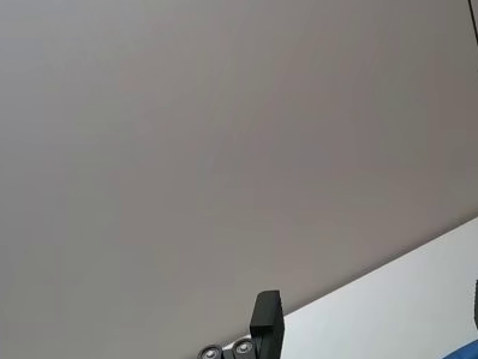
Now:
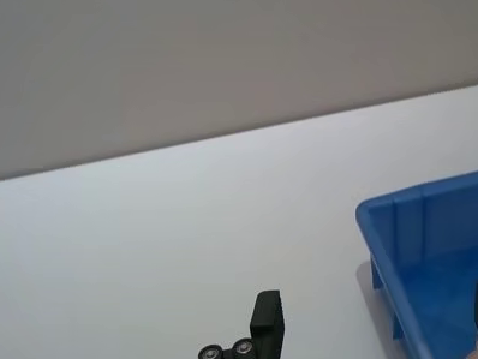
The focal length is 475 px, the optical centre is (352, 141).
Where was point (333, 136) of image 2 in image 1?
[294, 343]
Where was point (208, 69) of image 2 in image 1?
[155, 307]
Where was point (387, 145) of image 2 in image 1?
[349, 340]
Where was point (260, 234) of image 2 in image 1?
out of view
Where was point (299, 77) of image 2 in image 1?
[249, 288]
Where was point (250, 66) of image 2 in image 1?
[197, 292]
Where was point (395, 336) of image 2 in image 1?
out of view
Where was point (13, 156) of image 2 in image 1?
out of view
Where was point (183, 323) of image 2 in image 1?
out of view
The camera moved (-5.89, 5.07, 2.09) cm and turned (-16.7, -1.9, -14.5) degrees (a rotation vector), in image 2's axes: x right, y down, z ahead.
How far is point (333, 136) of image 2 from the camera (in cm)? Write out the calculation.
In image 1: (294, 343)
Lens distortion: small
Corrected for the turn = (294, 343) rotated by (16.7, 1.9, 14.5) degrees = (285, 178)
Shift in x = 285 - 333 = -48 px
Pixels from centre = 285 - 352 = -67 px
Depth = (focal length * move right - pixels from centre * move ahead) / shift = (475 * (-5.89) - (-67) * 2.09) / (-48) = (-2797.75 - (-140.03)) / (-48) = -2657.72 / (-48) = 55.4 cm
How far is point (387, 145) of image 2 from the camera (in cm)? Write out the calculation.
In image 1: (349, 340)
Lens distortion: small
Corrected for the turn = (349, 340) rotated by (16.7, 1.9, 14.5) degrees = (335, 188)
Shift in x = 335 - 387 = -52 px
Pixels from centre = 335 - 352 = -17 px
Depth = (focal length * move right - pixels from centre * move ahead) / shift = (475 * (-5.89) - (-17) * 2.09) / (-52) = (-2797.75 - (-35.53)) / (-52) = -2762.22 / (-52) = 53.1 cm
